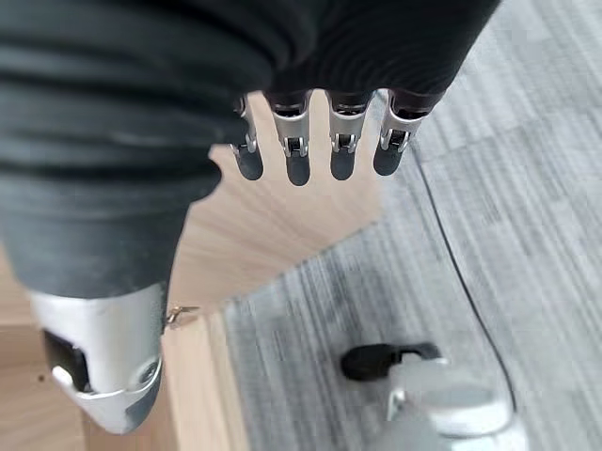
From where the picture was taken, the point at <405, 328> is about 576 mm away.
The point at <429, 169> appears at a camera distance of 616 mm.
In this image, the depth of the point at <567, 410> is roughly 487 mm.
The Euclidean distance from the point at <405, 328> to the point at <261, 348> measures 305 mm.
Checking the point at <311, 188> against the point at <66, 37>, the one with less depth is the point at <66, 37>.
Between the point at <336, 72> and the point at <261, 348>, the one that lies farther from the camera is the point at <261, 348>.
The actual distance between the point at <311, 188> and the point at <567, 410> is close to 589 mm.
